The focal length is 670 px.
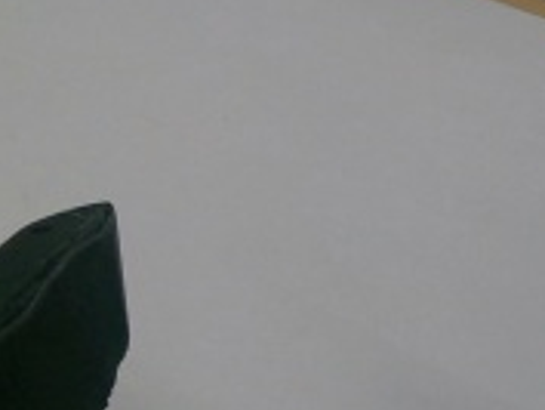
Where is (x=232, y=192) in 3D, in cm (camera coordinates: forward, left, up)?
(24.2, 1.4, 0.4)

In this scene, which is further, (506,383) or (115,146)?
(115,146)

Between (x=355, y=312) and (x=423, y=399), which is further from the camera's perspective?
(x=355, y=312)

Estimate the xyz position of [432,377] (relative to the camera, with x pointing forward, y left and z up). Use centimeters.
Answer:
(18.9, -4.6, -4.9)

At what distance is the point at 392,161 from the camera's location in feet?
0.878

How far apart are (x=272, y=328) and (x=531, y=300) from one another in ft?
0.287

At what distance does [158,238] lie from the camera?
0.222m

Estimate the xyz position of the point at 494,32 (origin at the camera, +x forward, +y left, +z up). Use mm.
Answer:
(375, -129, 101)

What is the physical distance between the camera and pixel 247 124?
0.276m

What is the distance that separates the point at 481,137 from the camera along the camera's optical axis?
28.9 centimetres

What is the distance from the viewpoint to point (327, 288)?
21.2 cm

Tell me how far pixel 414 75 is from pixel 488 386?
0.588 ft

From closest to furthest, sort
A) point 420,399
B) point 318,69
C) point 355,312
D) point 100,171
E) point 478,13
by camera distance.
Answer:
point 420,399, point 355,312, point 100,171, point 318,69, point 478,13

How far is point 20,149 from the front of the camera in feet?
0.816

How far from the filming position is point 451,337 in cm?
20.0

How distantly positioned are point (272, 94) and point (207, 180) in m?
0.067

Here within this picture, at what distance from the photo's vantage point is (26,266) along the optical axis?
0.257ft

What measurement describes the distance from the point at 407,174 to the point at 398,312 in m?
0.074

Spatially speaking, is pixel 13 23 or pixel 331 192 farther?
pixel 13 23

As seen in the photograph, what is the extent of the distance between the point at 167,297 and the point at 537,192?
0.501 feet

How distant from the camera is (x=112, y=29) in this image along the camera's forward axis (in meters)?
0.325

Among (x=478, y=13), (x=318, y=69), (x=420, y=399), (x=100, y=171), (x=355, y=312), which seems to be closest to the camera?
(x=420, y=399)

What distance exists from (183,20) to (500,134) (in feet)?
0.546
